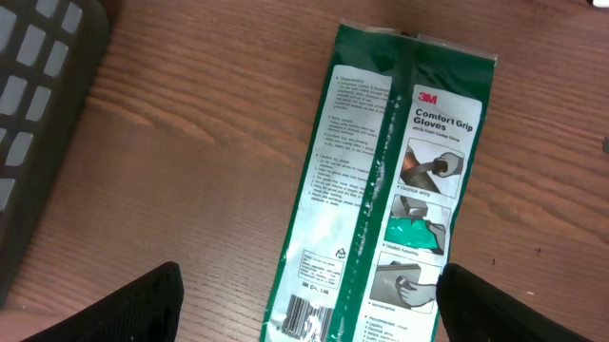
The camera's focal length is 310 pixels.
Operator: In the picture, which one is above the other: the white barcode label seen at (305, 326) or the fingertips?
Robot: the fingertips
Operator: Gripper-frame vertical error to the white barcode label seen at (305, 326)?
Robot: down 14.6 cm
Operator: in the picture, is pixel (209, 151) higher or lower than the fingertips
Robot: higher
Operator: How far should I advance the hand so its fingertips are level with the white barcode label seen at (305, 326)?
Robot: 9.5 cm
